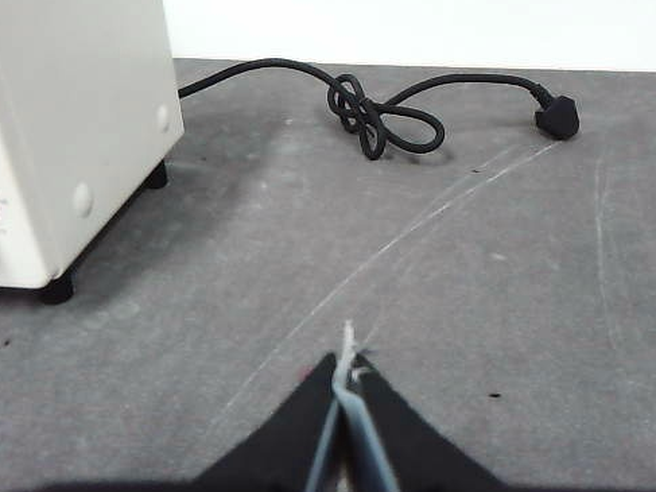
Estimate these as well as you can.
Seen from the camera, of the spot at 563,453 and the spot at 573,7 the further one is the spot at 573,7.
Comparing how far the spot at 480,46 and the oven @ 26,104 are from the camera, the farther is the spot at 480,46.
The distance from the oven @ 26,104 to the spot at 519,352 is 263 mm.
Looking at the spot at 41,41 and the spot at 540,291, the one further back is the spot at 540,291.
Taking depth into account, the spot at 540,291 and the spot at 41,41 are 290 mm apart.
